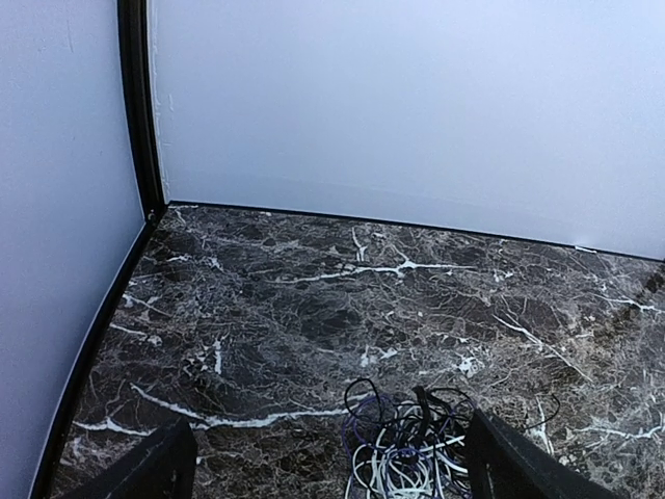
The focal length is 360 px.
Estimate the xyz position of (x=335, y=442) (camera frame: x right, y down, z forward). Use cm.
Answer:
(1.0, 16.9, 28.4)

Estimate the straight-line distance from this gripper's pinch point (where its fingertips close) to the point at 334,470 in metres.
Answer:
0.217

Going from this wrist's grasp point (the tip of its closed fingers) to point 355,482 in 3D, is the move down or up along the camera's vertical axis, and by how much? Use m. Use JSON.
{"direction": "down", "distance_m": 0.142}

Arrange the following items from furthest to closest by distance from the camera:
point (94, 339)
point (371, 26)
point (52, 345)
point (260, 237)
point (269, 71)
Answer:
point (260, 237) > point (269, 71) > point (371, 26) > point (94, 339) > point (52, 345)

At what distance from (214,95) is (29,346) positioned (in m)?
0.377

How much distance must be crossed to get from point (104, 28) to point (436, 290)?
532mm

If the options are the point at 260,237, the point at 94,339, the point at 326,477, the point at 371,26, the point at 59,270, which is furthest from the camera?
the point at 260,237

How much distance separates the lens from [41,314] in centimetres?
27.0

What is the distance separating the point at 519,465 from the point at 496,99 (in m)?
0.496

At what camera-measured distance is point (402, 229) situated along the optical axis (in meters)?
0.531

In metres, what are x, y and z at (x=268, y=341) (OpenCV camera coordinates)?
(-0.057, 0.093, 0.357)

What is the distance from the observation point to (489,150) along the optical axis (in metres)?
0.484

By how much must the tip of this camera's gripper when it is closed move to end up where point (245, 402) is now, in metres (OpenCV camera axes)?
(-0.074, 0.085, 0.210)

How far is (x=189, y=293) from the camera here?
39.0 centimetres

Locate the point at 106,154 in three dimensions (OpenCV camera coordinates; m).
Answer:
(-0.278, -0.123, 0.387)

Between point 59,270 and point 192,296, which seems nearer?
point 59,270

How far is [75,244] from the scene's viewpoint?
0.333m

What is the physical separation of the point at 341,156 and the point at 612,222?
576 millimetres

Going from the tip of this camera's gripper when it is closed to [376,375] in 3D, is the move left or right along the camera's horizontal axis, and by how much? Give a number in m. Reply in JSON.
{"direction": "right", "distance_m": 0.050}

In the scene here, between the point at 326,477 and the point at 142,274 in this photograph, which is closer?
the point at 326,477

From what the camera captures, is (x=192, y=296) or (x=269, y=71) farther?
(x=269, y=71)

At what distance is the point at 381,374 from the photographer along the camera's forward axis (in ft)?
1.125

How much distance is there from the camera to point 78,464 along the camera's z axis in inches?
8.76

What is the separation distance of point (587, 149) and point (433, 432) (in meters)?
0.512

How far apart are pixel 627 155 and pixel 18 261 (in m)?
0.872

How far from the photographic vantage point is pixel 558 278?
0.494 meters

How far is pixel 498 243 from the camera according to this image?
540mm
